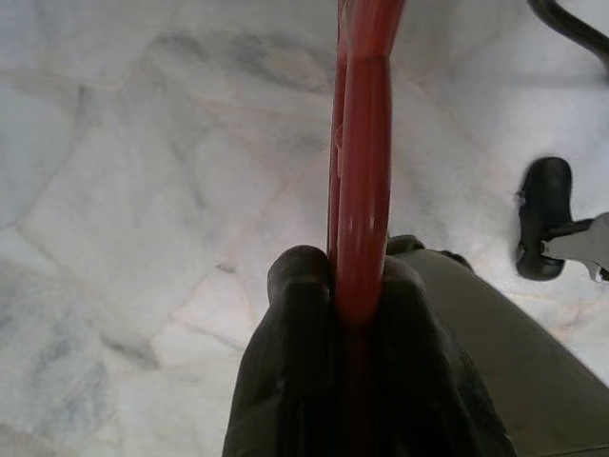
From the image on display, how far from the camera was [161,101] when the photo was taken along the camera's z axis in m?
0.623

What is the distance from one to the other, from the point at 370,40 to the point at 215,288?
64.4 cm

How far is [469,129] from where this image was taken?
0.595m

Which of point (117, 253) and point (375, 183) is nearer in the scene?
point (375, 183)

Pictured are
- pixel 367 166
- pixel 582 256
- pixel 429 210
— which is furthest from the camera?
pixel 429 210

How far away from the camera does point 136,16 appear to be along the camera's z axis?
604 mm

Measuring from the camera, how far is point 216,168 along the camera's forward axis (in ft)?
2.079

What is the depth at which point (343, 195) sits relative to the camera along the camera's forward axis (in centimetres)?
6.7

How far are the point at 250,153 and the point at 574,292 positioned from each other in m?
0.571

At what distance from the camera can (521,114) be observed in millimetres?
588

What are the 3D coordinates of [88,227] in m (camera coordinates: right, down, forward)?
(-0.385, -0.004, 0.671)

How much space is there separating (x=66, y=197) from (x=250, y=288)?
357 mm

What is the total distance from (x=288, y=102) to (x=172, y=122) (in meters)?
0.193

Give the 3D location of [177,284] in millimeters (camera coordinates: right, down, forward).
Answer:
(-229, 95, 675)

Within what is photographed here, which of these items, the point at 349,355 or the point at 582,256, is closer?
the point at 349,355

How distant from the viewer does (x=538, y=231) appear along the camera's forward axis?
59.6cm

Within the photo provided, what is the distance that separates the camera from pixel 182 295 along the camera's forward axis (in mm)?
678

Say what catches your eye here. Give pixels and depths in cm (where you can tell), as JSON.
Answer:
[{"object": "red hanger", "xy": [362, 143]}, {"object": "pale tiled floor", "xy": [143, 191], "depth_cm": 65.1}]
